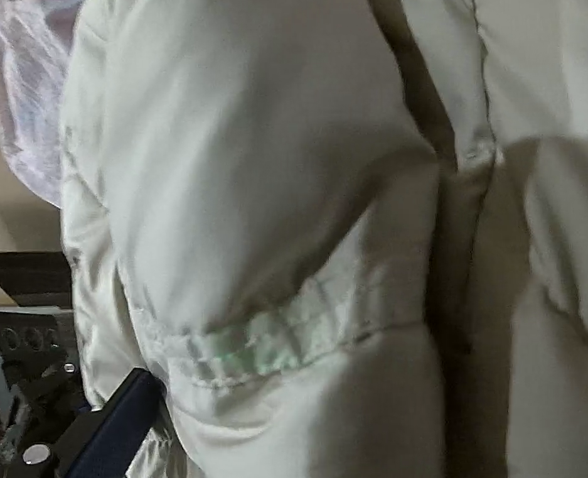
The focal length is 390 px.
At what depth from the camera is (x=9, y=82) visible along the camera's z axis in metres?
0.40

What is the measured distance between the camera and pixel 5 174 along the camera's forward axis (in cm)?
84.8

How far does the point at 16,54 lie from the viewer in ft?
1.18

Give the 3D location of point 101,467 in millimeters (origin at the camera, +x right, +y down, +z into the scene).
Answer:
(-50, 56, 76)

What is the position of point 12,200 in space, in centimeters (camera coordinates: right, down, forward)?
(-87.2, -12.9, 96.3)

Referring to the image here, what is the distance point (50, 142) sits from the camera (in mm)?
489

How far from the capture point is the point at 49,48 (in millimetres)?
352

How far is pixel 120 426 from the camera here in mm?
87

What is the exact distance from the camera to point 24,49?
1.166 feet

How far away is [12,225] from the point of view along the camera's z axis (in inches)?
41.19

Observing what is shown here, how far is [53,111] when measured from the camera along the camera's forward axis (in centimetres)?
43.4
